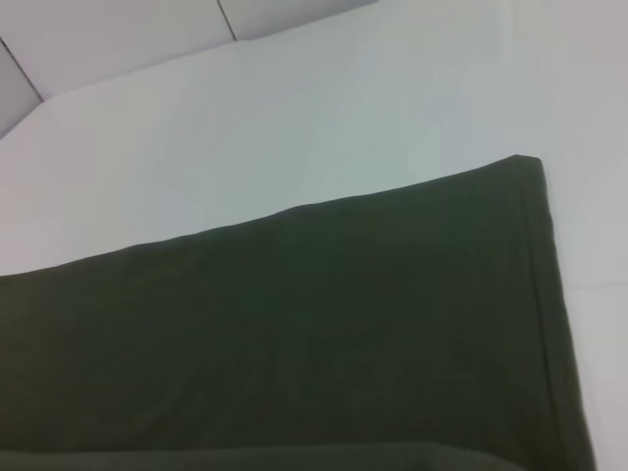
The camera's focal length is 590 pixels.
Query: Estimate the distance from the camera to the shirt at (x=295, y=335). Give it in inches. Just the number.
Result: 14.2
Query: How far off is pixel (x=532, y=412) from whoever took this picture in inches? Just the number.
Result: 10.2
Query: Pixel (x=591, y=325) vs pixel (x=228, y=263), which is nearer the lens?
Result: pixel (x=591, y=325)
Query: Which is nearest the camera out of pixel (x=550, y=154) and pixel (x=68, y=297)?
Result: pixel (x=550, y=154)
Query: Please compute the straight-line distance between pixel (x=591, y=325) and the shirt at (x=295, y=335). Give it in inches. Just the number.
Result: 6.4
